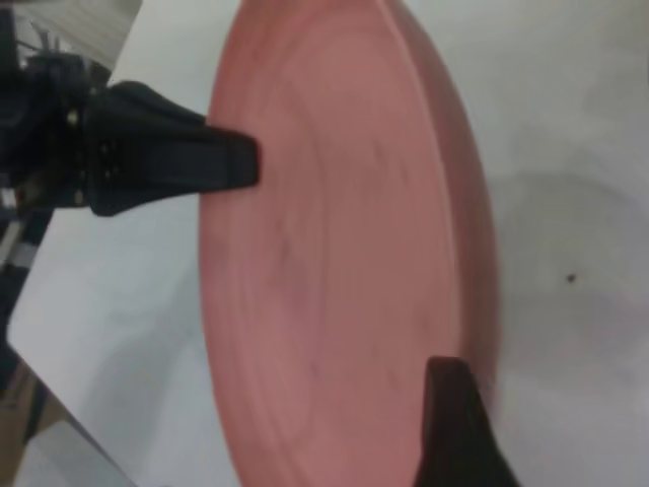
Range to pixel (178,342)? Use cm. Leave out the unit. 56.5
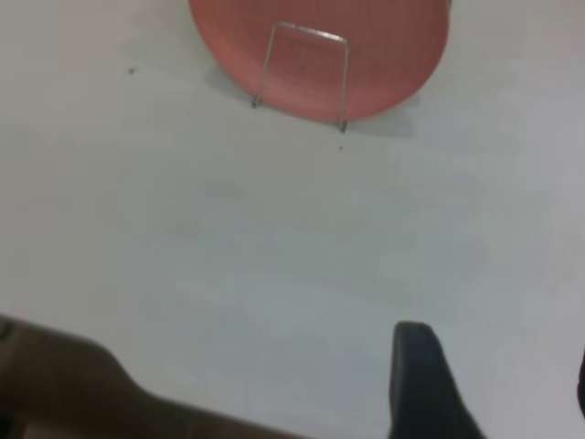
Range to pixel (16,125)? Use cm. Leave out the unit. 49.0
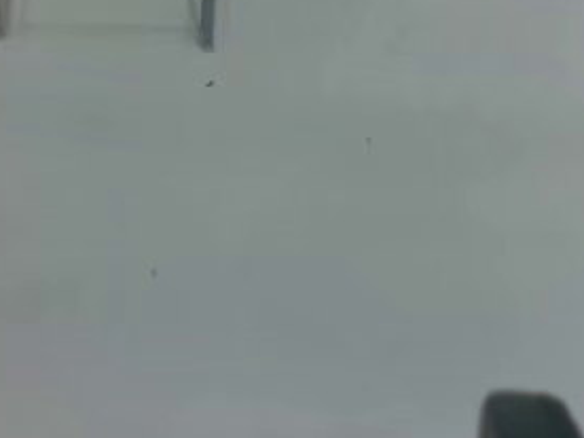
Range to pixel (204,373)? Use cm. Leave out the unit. 45.5
